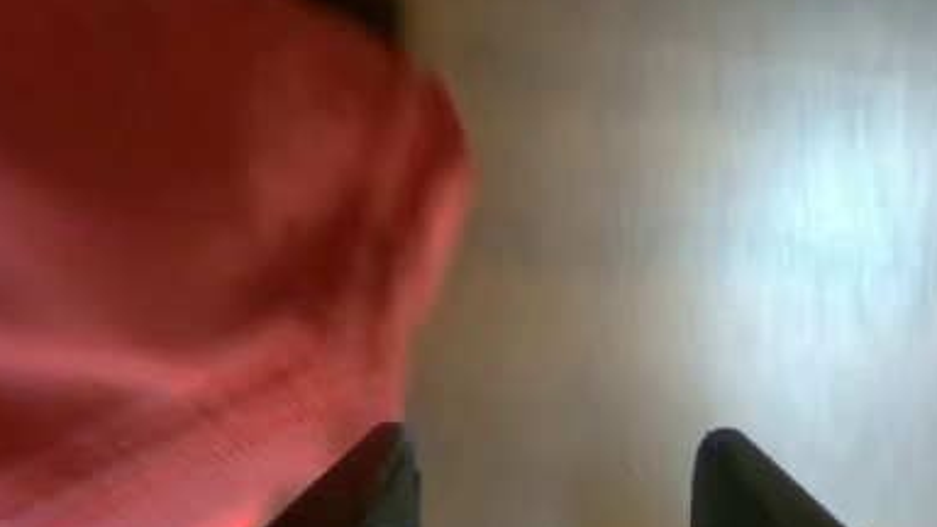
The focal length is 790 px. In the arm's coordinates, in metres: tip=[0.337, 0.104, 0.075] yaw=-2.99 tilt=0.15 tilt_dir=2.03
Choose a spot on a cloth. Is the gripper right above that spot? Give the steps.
Cloth: at (125, 169)
Going straight down, the gripper lands at: (538, 121)
Error right in the image ~ -0.072 m
Error up in the image ~ 0.008 m (measured in the arm's xy plane; from this camera angle, the point appears below the landing spot)
Image right, in the arm's axes = (cos(yaw), sin(yaw)) = (cos(-2.99), sin(-2.99)) = (-0.989, -0.151)
Image up, in the arm's axes = (-sin(yaw), cos(yaw)) = (0.151, -0.989)
Move = error right * image right + error up * image up = -0.072 * (-0.989, -0.151) + 0.008 * (0.151, -0.989) = (0.072, 0.003) m
New position = tip + move = (0.337, 0.104) + (0.072, 0.003) = (0.409, 0.107) m
Length of the move = sqrt(0.072**2 + 0.003**2) = 0.072 m
Lined up (within 0.02 m)? 0.072 >= 0.02, so no
